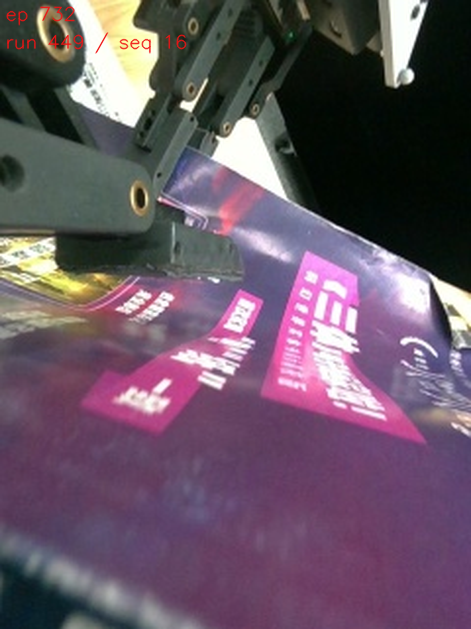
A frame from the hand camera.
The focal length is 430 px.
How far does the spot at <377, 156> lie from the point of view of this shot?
Roughly 1.25 m
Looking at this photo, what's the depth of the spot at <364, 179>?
Roughly 1.32 m
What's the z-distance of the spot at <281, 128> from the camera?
Roughly 1.57 m
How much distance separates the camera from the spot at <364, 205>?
Roughly 1.38 m
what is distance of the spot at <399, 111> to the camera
Roughly 1.13 m
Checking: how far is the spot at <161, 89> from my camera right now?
Roughly 0.16 m
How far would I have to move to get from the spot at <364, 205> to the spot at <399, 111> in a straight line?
Roughly 0.32 m
